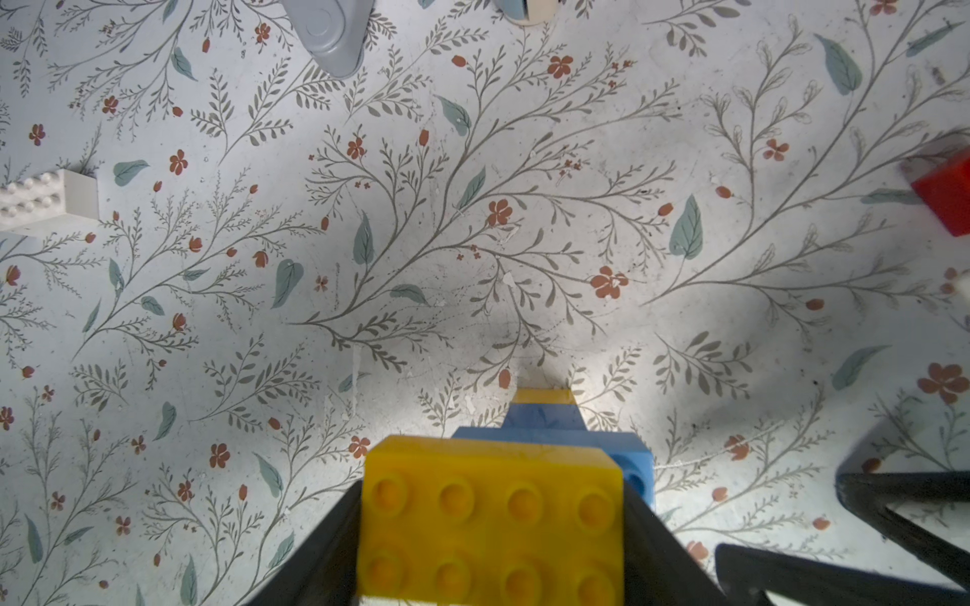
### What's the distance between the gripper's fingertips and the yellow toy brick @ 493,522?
0.018 metres

